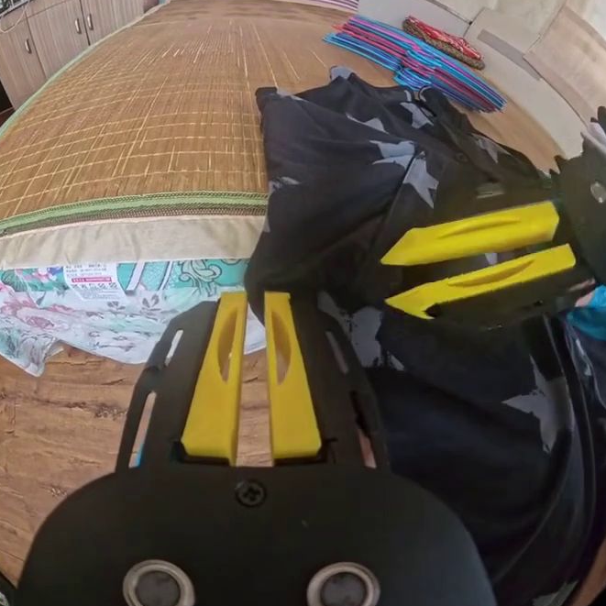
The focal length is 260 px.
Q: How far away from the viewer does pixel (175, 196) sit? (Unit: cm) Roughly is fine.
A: The camera is 20 centimeters from pixel (175, 196).
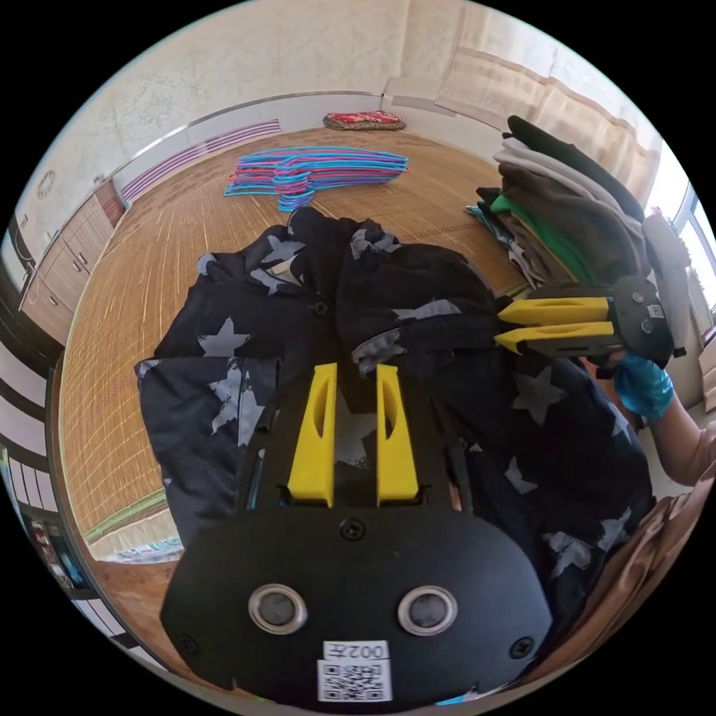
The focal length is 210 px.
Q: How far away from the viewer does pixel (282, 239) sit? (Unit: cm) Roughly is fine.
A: The camera is 32 centimeters from pixel (282, 239).
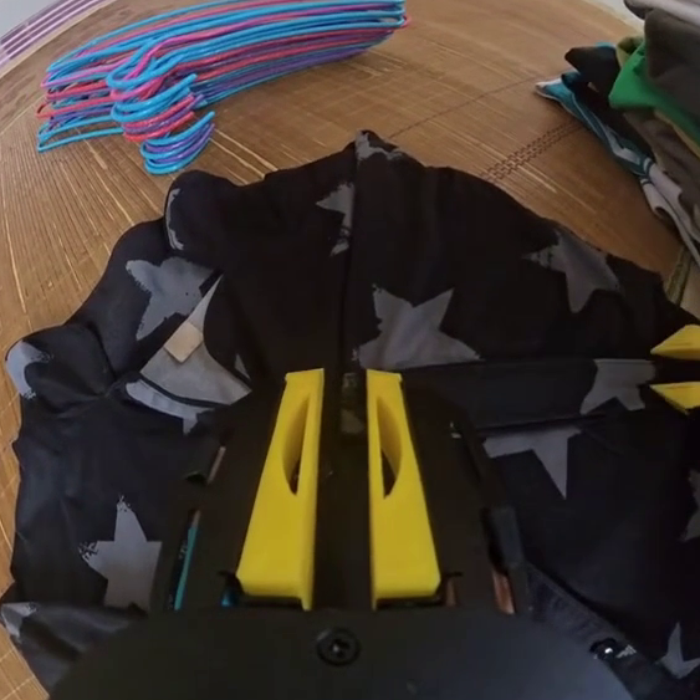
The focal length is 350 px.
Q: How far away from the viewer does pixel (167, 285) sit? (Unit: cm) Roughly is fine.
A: The camera is 23 centimeters from pixel (167, 285).
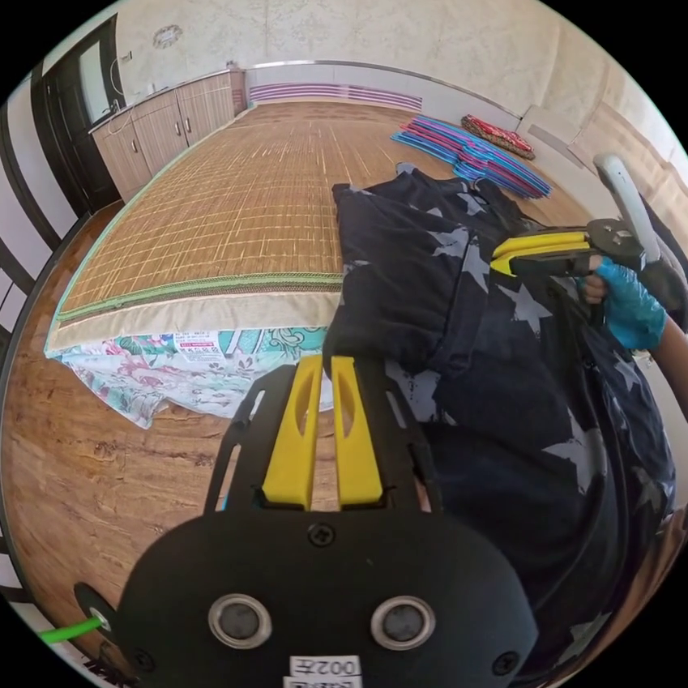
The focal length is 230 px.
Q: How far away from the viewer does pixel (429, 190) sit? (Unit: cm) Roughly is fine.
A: The camera is 36 centimeters from pixel (429, 190).
